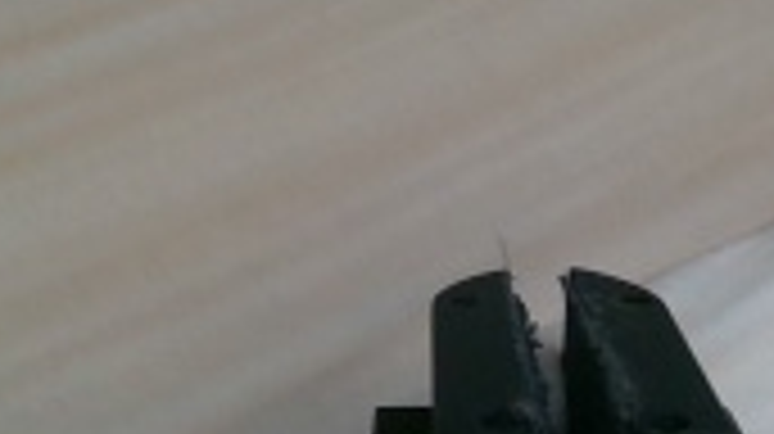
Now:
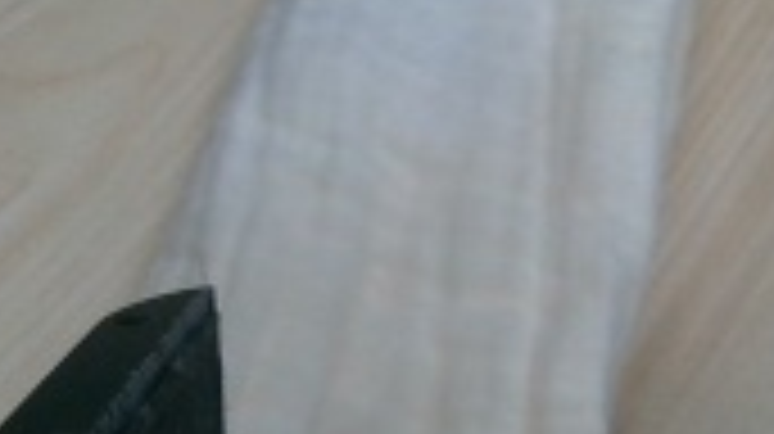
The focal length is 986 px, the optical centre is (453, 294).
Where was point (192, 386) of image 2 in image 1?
on the gripper
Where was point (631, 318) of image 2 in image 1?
out of view
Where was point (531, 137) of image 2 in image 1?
out of view
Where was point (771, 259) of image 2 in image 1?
out of view
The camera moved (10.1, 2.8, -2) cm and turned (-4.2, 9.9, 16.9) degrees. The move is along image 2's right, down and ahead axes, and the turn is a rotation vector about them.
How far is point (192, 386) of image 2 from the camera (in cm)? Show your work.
In image 1: it moves with the camera, so can't triangulate
Estimated depth ~ 9.0 cm
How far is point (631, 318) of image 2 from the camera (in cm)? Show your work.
In image 1: out of view, so can't triangulate
Estimated depth ~ 15.3 cm
